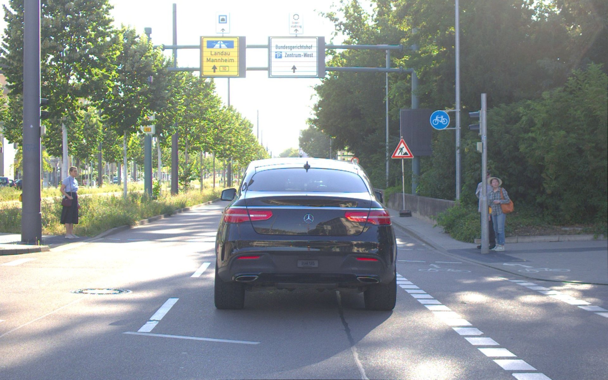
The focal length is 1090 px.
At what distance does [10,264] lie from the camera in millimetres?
17781

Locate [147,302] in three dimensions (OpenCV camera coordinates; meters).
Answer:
(-1.85, 1.37, 12.94)

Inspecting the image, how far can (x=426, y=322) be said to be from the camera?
11.4 metres

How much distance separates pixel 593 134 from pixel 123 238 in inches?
478

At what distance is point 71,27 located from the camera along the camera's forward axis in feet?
92.9

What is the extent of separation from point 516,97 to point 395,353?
84.5ft

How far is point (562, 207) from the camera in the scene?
28.1 m

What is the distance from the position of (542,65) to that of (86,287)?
22.9 m

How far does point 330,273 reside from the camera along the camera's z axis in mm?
10674

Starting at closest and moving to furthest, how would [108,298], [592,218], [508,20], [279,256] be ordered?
[279,256] < [108,298] < [592,218] < [508,20]

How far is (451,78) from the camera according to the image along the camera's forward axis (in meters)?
37.6

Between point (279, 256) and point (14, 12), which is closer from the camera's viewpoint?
point (279, 256)

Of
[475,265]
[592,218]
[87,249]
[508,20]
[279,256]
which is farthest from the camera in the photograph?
[508,20]

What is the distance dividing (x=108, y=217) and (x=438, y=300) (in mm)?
17435

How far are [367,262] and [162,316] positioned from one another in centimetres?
234

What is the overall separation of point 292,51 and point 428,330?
34315 millimetres

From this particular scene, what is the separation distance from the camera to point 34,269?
17.0 meters

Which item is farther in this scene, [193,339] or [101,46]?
[101,46]

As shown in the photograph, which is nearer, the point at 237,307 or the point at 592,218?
the point at 237,307

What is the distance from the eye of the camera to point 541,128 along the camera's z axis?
28.5m

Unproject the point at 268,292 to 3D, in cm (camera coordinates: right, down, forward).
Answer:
(-37, 114, 1169)

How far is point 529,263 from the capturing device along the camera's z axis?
20.8 meters

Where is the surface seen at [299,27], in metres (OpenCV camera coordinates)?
(-0.09, -6.48, 44.58)
